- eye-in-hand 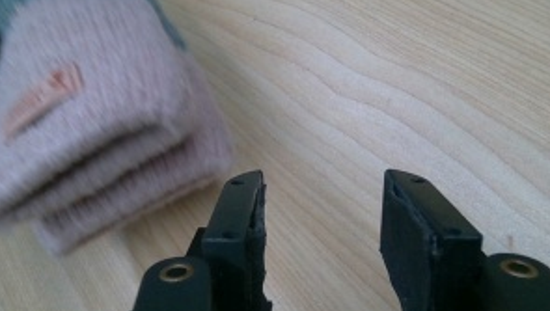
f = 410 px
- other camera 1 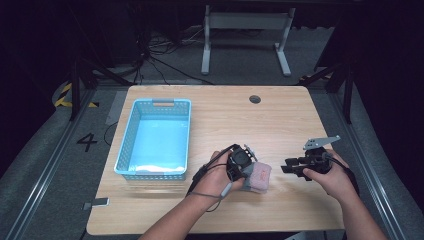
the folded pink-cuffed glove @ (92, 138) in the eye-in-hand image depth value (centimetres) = 12.0
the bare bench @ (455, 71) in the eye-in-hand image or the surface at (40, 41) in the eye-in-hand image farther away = bare bench @ (455, 71) in the eye-in-hand image
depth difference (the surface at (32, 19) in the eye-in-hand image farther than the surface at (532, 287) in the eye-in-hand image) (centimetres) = 8.0
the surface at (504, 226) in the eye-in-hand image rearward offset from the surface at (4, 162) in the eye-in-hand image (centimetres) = 2.3
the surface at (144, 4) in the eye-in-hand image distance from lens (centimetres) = 15.3
